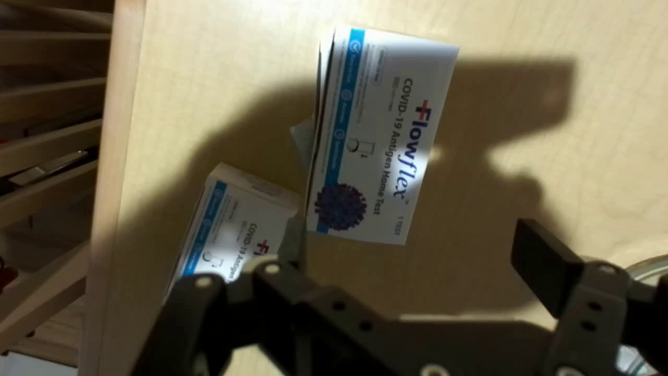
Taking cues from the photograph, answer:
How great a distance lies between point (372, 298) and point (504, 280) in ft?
0.360

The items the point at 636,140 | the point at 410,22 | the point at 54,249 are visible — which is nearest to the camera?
the point at 410,22

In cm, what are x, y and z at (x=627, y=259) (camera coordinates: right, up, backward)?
(22.7, -5.4, -30.0)

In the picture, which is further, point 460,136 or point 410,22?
point 460,136

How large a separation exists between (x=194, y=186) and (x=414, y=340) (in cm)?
25.1

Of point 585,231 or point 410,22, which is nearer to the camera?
point 410,22

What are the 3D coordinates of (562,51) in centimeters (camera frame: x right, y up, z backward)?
(14.6, 9.1, -25.0)

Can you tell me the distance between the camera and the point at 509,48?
0.250 meters

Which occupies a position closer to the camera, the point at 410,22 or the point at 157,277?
the point at 410,22

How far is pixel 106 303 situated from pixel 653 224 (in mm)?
453

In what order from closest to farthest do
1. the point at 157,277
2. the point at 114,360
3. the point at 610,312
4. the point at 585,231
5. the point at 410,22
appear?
the point at 610,312, the point at 410,22, the point at 585,231, the point at 157,277, the point at 114,360

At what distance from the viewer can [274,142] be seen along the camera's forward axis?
27.8cm

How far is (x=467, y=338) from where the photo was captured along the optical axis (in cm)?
9.0

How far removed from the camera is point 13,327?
33.5cm

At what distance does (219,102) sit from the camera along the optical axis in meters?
0.268

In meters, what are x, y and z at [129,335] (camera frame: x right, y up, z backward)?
(-0.193, -0.134, -0.355)

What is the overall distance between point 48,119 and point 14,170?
89mm

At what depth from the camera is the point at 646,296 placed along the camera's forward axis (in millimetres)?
112

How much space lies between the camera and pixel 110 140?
0.924ft

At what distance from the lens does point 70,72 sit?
1.258 feet

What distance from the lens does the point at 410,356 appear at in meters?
0.073

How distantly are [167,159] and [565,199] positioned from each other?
299mm

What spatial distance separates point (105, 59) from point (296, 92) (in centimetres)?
24.3
